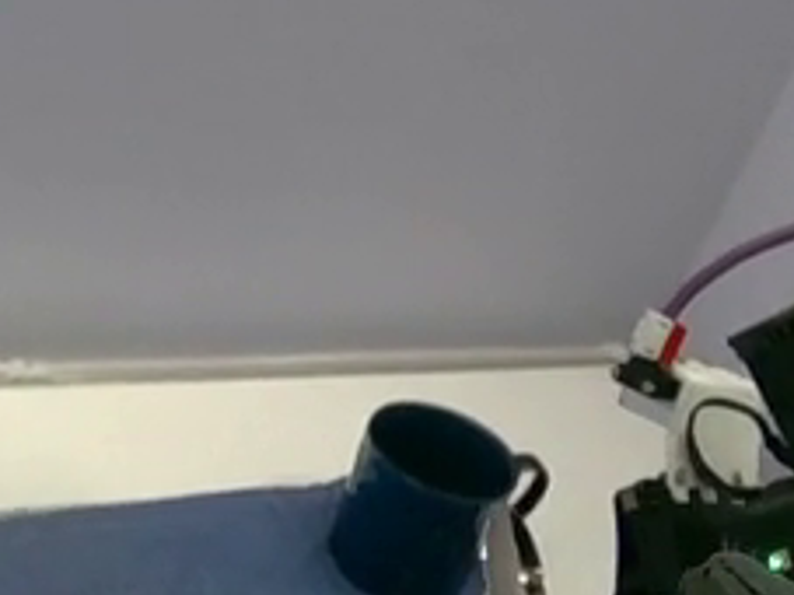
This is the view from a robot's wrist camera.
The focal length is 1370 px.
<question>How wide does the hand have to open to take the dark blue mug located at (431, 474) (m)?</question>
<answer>Around 0.080 meters.</answer>
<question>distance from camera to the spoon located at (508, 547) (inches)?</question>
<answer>Around 29.1 inches.</answer>
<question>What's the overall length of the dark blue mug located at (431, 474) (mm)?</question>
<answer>Around 116 millimeters.</answer>
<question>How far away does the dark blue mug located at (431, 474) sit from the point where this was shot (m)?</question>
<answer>Around 0.789 meters.</answer>
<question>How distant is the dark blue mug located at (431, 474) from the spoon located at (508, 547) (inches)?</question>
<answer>Around 2.9 inches.</answer>
